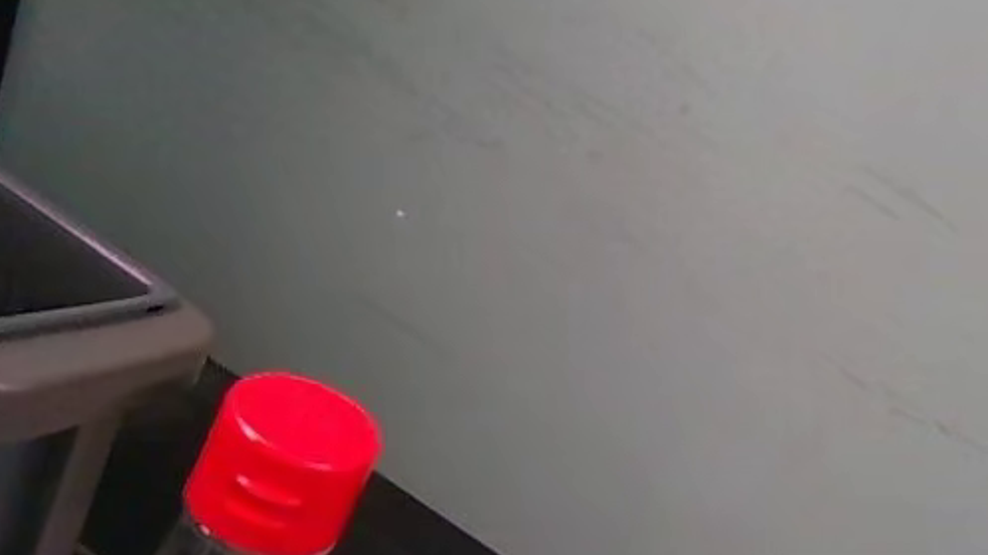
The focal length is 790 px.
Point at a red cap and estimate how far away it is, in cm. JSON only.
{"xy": [287, 458], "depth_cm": 13.1}
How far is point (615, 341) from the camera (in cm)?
69.8
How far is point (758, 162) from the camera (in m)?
0.630
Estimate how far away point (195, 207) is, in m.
0.758
